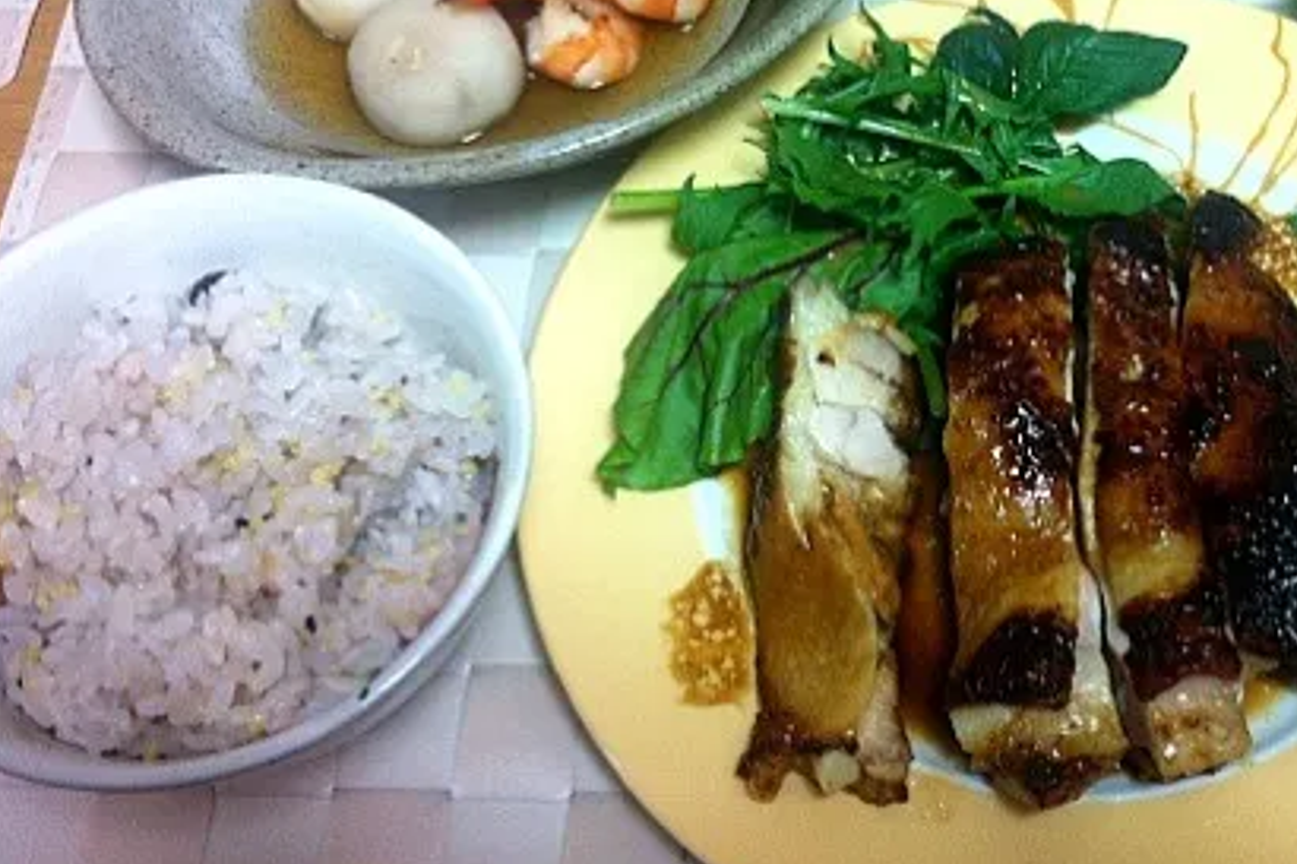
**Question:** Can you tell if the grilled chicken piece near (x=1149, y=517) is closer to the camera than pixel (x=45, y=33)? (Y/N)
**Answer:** Y

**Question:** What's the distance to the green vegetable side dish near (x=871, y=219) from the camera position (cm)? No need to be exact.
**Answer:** 48 centimetres

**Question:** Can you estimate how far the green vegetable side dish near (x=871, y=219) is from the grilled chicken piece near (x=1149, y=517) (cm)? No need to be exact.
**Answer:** 9 centimetres

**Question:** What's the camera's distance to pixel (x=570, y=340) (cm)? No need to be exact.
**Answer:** 48 centimetres

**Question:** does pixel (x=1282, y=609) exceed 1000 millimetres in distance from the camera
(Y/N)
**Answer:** N

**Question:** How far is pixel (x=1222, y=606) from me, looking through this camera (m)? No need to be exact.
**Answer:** 0.43 metres

